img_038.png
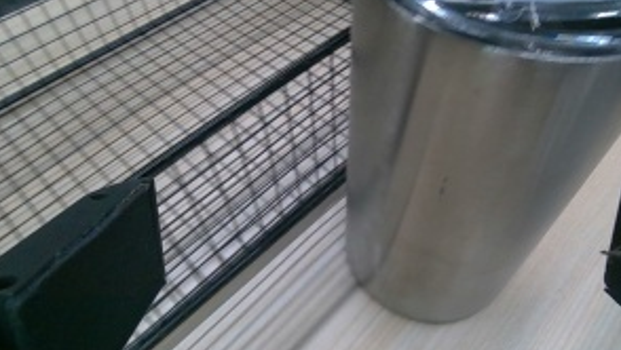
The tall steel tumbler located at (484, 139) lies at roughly 117 mm from the camera.
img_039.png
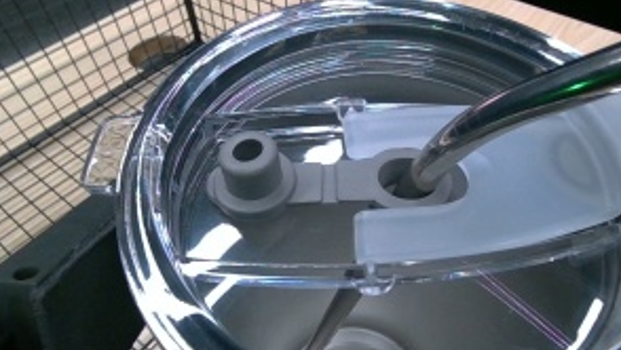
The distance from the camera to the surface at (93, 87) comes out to 367 mm.
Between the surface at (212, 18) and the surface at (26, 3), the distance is 1681 mm.
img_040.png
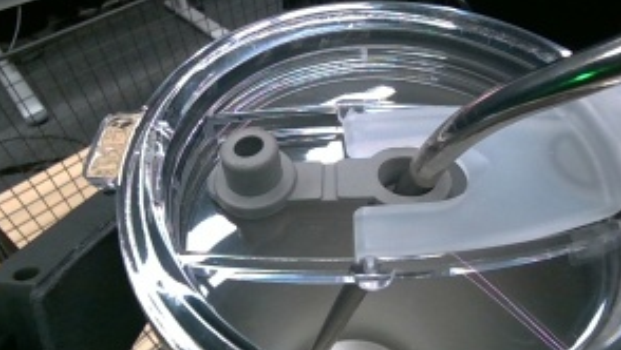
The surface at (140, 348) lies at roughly 324 mm from the camera.
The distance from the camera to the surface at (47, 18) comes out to 2103 mm.
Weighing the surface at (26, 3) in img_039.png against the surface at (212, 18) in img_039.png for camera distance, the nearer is the surface at (212, 18) in img_039.png.
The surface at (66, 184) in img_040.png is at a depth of 454 mm.
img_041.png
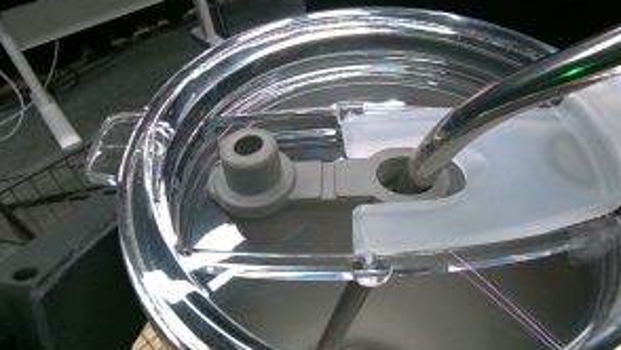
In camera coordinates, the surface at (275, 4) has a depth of 2439 mm.
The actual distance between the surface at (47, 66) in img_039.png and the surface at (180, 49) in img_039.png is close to 111 mm.
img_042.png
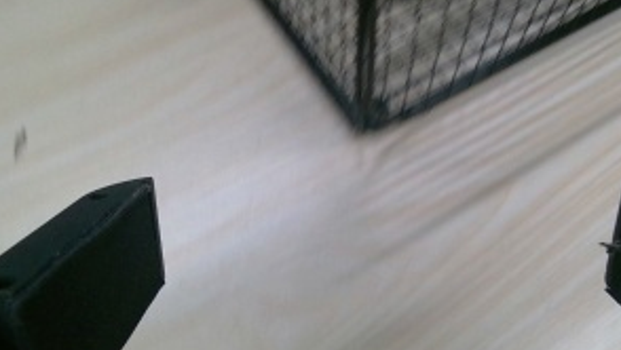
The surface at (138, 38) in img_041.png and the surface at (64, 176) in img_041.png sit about 973 mm from each other.
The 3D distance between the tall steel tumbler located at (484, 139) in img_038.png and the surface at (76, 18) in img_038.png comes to 373 mm.
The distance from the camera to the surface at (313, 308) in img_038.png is 227 mm.
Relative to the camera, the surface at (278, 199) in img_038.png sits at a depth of 263 mm.
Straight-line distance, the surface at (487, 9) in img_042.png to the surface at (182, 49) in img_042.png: 170 mm.
